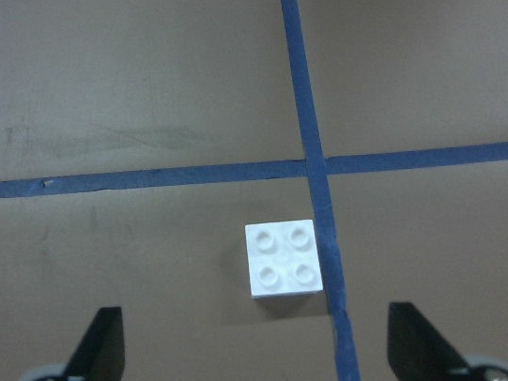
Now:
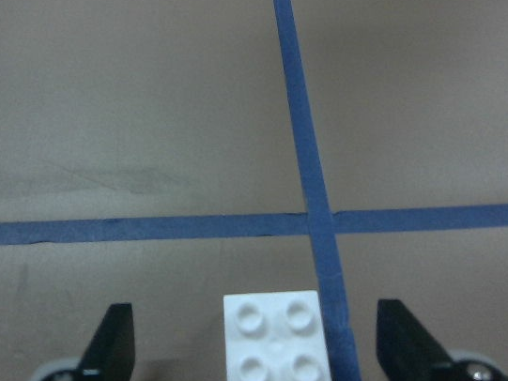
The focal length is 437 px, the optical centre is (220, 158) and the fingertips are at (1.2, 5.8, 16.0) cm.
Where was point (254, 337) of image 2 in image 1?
[268, 253]
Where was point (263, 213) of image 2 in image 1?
[271, 160]
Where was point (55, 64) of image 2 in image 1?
[91, 37]
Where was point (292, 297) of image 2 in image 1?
[294, 225]
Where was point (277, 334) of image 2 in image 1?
[284, 250]
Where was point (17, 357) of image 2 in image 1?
[98, 273]
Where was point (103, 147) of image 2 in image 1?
[141, 111]
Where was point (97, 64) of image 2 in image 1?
[126, 35]
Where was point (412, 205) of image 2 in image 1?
[388, 150]
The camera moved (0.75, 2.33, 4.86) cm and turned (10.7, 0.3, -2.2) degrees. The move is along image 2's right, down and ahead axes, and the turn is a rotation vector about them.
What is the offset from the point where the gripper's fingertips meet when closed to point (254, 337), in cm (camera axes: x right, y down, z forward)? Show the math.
Match in image 1: (268, 253)
Lens distortion: small
Corrected for the turn = (268, 253) rotated by (-10.7, -0.3, 2.2) degrees = (263, 345)
Disparity in x = 263 − 254 = 9 px, too small to triangulate
Depth by eye ≈ 14.0 cm
Right of the camera = (x − centre x) × depth / focal length = (254 − 220) × 14.0 / 437 = 1.1 cm
Down from the camera = (y − centre y) × depth / focal length = (337 − 158) × 14.0 / 437 = 5.7 cm
From the fingertips = (right, down, depth) − fingertips = (1.1, 5.7, 14.0) − (1.2, 5.8, 16.0) = (-0.1, -0.1, -2.0) cm
Would closing now pinch that exact spot? yes
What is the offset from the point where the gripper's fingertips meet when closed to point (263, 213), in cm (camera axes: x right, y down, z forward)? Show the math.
Match in image 1: (271, 160)
Lens distortion: small
Corrected for the turn = (271, 160) rotated by (-10.7, -0.3, 2.2) degrees = (268, 245)
Disparity in y = 245 − 213 = 32 px
Pixels from centre = 245 − 158 = 87 px
Depth = (focal length × move down − pixels from centre × move ahead) / disparity = (437 × 2.33 − 87 × 4.86) / 32 = (1018.21 − 422.82) / 32 = 595.39 / 32 = 18.6 cm
Right of the camera = (x − centre x) × depth / focal length = (263 − 220) × 18.6 / 437 = 1.8 cm
Down from the camera = (y − centre y) × depth / focal length = (213 − 158) × 18.6 / 437 = 2.3 cm
From the fingertips = (right, down, depth) − fingertips = (1.8, 2.3, 18.6) − (1.2, 5.8, 16.0) = (0.6, -3.5, 2.6) cm
Would closing now pinch that exact spot? no
